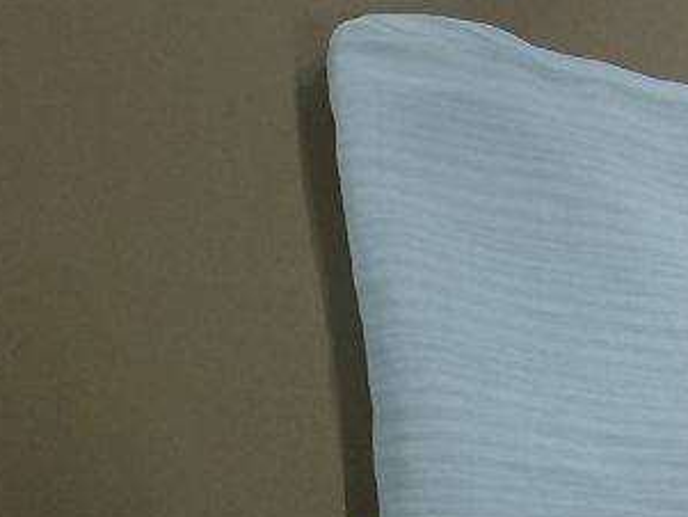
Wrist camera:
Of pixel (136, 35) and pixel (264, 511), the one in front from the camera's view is pixel (264, 511).
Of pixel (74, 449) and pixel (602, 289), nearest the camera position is pixel (74, 449).
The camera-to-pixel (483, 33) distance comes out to 32 centimeters.
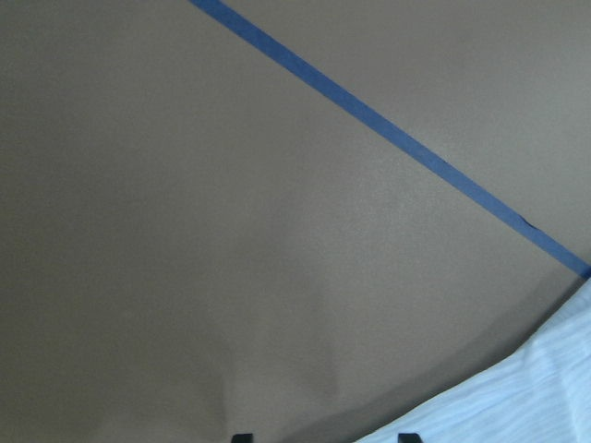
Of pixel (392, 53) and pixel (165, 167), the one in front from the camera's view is pixel (165, 167).
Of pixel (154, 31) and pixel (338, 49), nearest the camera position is pixel (154, 31).
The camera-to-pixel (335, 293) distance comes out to 19 centimeters.
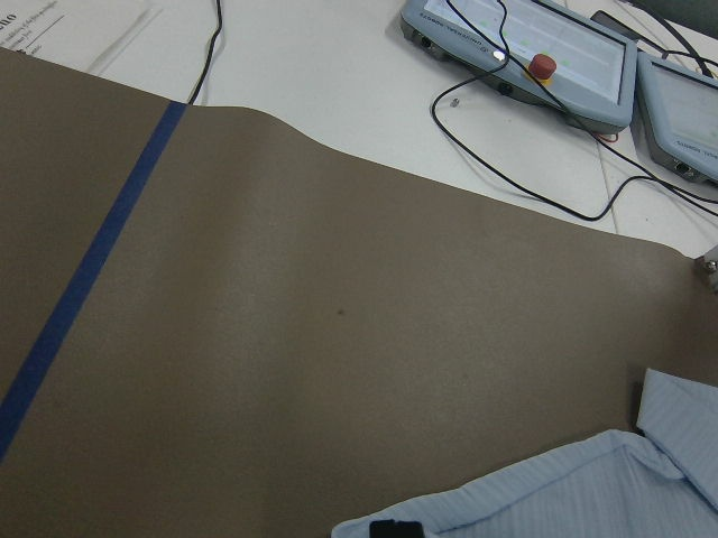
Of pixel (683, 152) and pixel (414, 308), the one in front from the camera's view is pixel (414, 308).
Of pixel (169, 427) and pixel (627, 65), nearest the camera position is pixel (169, 427).
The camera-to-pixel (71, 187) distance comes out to 26 centimeters.
